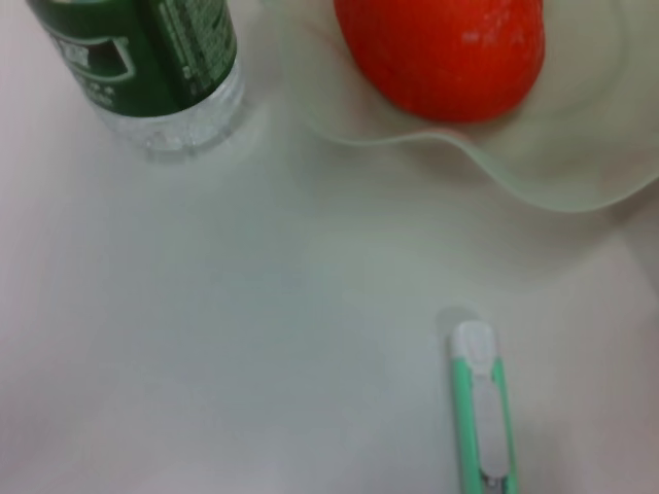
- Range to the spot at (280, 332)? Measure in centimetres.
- 21.4 cm
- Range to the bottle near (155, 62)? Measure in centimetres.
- 19.6 cm
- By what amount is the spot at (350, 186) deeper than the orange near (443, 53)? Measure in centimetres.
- 3.6 cm
